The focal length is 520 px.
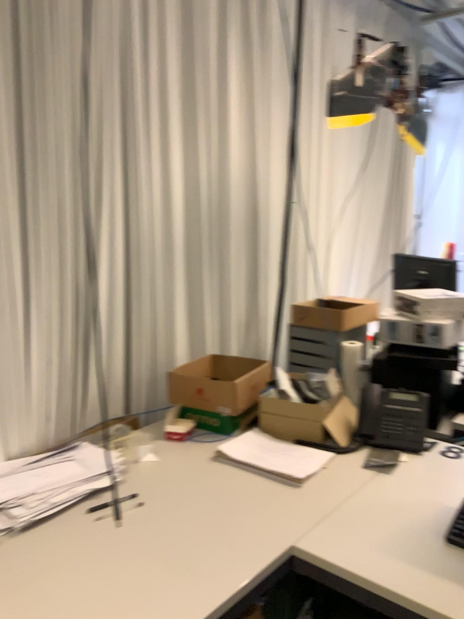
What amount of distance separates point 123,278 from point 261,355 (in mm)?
1010

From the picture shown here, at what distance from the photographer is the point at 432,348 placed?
77.9 inches

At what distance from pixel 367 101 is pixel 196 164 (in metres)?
0.73

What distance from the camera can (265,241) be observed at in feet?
8.79

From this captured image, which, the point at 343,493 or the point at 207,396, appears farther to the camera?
the point at 207,396

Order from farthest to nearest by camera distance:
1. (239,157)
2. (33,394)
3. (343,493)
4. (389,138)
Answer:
(389,138) → (239,157) → (33,394) → (343,493)

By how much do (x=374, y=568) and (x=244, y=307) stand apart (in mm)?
1577

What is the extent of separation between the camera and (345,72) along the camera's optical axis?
2445 mm

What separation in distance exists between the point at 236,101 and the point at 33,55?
103 centimetres

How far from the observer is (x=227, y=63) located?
232 centimetres

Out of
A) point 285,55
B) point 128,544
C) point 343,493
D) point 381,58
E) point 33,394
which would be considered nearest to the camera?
point 128,544

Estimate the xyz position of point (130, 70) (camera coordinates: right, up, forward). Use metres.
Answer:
(-0.37, 0.87, 1.90)

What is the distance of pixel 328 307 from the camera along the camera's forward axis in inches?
93.2

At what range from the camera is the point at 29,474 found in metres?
1.41

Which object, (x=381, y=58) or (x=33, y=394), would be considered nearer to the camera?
(x=33, y=394)

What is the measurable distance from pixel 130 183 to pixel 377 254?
256 centimetres

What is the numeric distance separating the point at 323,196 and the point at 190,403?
74.3 inches

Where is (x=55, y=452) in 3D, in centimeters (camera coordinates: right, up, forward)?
(-55, -45, 161)

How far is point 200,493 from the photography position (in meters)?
1.41

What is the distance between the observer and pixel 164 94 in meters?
2.04

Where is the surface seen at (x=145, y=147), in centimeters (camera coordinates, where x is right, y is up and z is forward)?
(-34, 61, 200)

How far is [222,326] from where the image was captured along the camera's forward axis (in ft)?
8.17

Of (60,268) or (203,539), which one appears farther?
(60,268)
